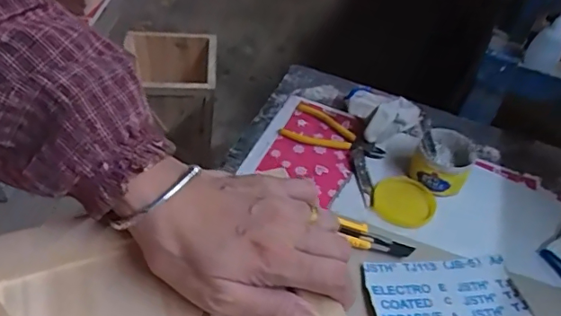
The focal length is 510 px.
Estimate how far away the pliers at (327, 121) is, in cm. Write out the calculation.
Edges: (296, 109), (356, 137)
True span across the view ~ 9.9 cm
Span in pixels = sqrt((356 - 296)**2 + (137 - 109)**2) = 66 px
Distance = focal length * true span / span in pixels = 510 * 9.9 / 66 = 76.5 cm
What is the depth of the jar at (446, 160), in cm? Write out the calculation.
Edges: (460, 133), (426, 187)
True span across the view ~ 8.8 cm
Span in pixels = sqrt((460 - 426)**2 + (187 - 133)**2) = 64 px
Distance = focal length * true span / span in pixels = 510 * 8.8 / 64 = 70.1 cm
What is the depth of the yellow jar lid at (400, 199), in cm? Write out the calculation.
Edges: (372, 201), (436, 201)
True span across the view ~ 8.6 cm
Span in pixels = 436 - 372 = 64 px
Distance = focal length * true span / span in pixels = 510 * 8.6 / 64 = 68.5 cm
